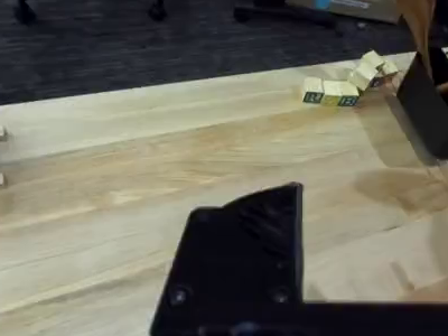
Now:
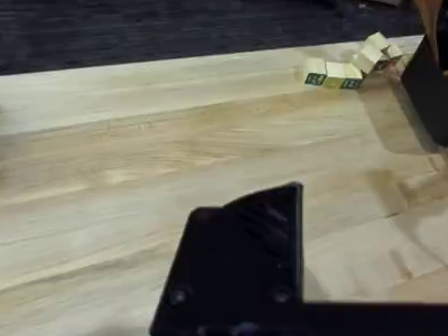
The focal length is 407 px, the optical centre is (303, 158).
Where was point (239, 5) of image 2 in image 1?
[240, 28]
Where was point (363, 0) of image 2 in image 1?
[362, 19]
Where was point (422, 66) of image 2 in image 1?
[415, 82]
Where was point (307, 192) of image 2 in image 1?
[307, 202]
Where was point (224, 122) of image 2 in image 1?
[225, 142]
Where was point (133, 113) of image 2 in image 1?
[137, 136]
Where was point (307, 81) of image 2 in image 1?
[305, 99]
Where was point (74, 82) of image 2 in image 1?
[80, 108]
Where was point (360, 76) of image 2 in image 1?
[356, 93]
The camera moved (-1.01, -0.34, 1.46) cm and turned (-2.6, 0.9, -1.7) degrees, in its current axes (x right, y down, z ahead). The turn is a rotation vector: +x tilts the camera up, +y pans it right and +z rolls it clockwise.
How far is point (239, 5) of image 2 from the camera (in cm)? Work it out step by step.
Same point in image 1: (240, 28)
Lens distortion: small
Corrected for the turn = (240, 28) rotated by (2.6, -0.9, 1.7) degrees = (237, 5)
Shift in x = 237 - 239 = -2 px, too small to triangulate
Estimated depth ≈ 188.2 cm
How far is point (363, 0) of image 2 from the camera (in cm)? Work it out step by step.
Same point in image 1: (362, 19)
Lens distortion: small
Corrected for the turn = (362, 19) rotated by (2.6, -0.9, 1.7) degrees = (361, 0)
Shift in x = 361 - 363 = -2 px, too small to triangulate
Estimated depth ≈ 215.9 cm
